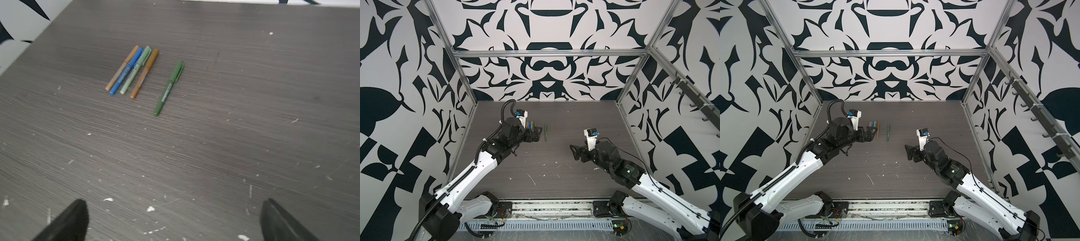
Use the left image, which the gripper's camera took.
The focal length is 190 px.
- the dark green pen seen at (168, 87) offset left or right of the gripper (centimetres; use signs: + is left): 1.0
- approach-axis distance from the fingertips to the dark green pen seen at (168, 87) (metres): 0.320
